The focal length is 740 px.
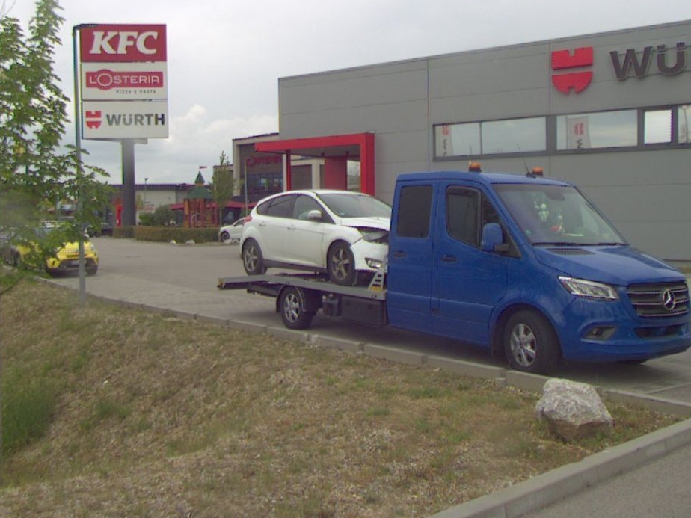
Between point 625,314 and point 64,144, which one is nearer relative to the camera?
point 625,314

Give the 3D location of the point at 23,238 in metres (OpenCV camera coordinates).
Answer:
(-3.31, -0.20, 7.34)

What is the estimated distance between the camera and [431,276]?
30.4 ft

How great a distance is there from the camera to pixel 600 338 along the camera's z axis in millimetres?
7598

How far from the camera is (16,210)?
7854 millimetres

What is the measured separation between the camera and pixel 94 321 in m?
13.8

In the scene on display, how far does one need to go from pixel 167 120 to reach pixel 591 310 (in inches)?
2553

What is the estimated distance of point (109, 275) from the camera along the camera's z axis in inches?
891

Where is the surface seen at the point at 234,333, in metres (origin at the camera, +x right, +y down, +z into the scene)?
(-1.70, 1.08, 11.24)

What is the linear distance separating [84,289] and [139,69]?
180 feet

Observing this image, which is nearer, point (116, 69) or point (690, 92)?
point (690, 92)

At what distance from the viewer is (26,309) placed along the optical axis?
1632 centimetres

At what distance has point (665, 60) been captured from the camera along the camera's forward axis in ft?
70.8

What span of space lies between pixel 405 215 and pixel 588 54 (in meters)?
15.1

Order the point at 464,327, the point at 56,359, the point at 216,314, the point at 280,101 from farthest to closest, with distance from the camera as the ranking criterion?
the point at 280,101 > the point at 216,314 > the point at 56,359 > the point at 464,327

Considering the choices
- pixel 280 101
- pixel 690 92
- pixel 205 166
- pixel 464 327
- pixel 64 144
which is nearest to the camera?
pixel 64 144

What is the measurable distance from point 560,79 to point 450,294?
623 inches

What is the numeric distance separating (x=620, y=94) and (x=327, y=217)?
1429 cm

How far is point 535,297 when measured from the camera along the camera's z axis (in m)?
8.02

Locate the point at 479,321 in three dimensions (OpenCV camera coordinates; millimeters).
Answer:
(1503, 670, 8680)

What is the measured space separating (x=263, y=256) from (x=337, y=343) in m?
3.19

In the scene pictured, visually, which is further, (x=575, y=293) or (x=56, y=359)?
(x=56, y=359)

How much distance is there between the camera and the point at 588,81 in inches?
889
